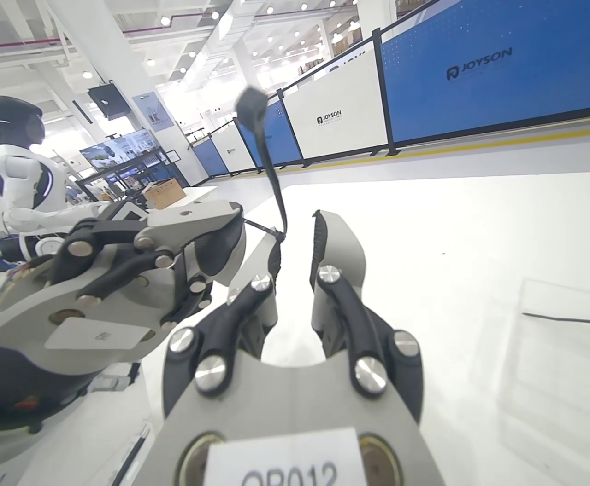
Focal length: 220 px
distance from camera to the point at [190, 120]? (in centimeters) roughly 483.6 centimeters
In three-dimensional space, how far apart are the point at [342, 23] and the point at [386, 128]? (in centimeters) roughly 502.3 centimeters
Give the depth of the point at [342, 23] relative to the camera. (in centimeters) roughly 516.4 centimeters
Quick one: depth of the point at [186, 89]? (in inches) roughly 199.9 inches
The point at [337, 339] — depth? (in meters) roughly 0.075 meters
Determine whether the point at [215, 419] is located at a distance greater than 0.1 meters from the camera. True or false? false
